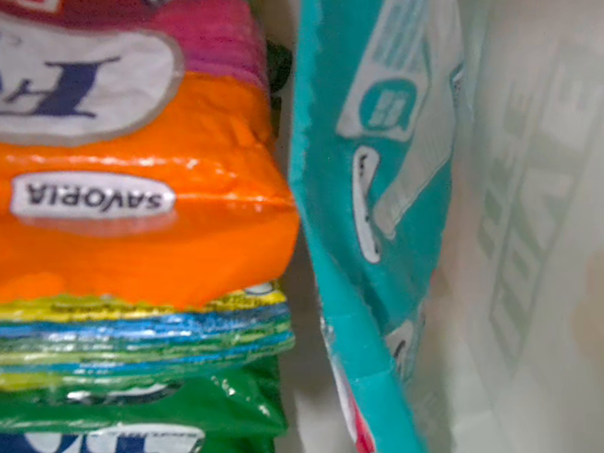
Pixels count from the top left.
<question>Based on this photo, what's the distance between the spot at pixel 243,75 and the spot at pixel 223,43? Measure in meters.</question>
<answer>0.009</answer>
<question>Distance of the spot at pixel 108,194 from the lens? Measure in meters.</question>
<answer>0.088</answer>
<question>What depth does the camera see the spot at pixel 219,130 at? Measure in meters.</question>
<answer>0.092</answer>
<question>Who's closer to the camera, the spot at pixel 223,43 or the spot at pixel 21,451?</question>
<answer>spot at pixel 223,43</answer>
